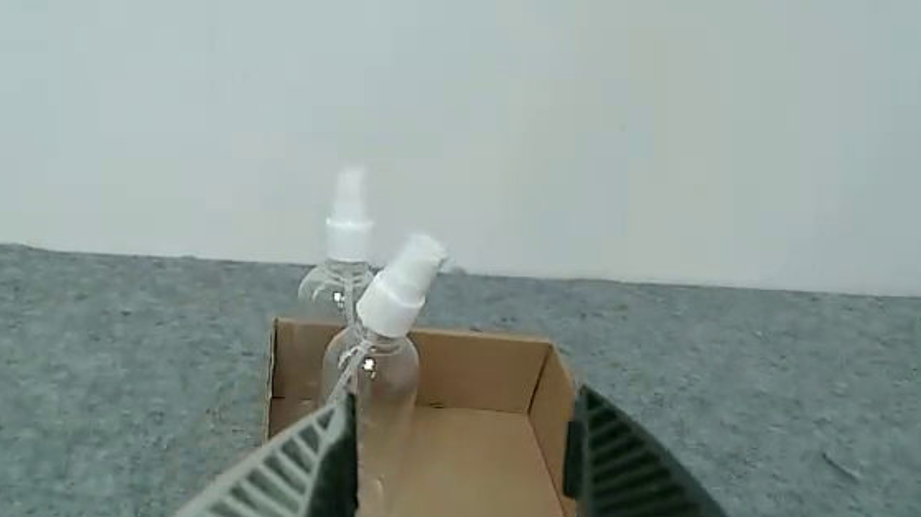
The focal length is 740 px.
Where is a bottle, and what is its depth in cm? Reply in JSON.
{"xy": [371, 359], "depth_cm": 30.5}
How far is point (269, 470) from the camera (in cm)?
10.6
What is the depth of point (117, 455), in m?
0.36
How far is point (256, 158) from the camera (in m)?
0.50
